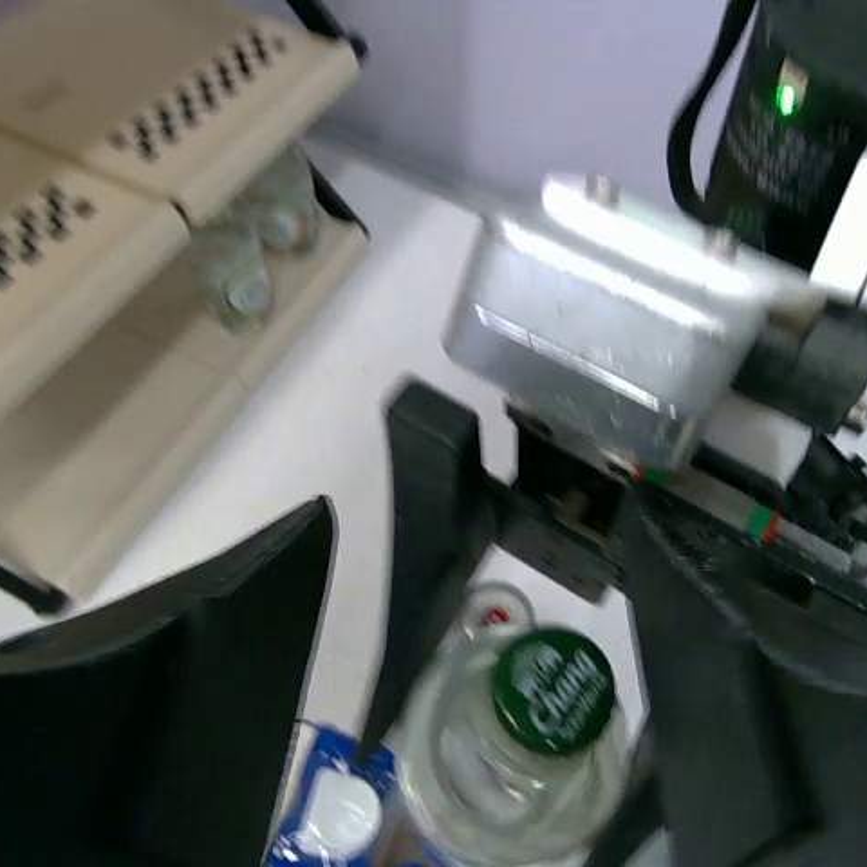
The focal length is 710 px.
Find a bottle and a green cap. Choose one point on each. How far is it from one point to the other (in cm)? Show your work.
Bottle: at (226, 244), depth ≈ 60.3 cm
Green cap: at (555, 690), depth ≈ 14.6 cm
Offset in the image plane ≈ 33.2 cm
Depth offset = 60.3 − 14.6 = 45.7 cm
Straight-line distance = √(offset in the image plane² + depth offset²) = √(33.2² + 45.7²) = 56.5 cm
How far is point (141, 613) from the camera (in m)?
0.087
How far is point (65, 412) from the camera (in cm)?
61.7
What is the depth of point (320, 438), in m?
0.665
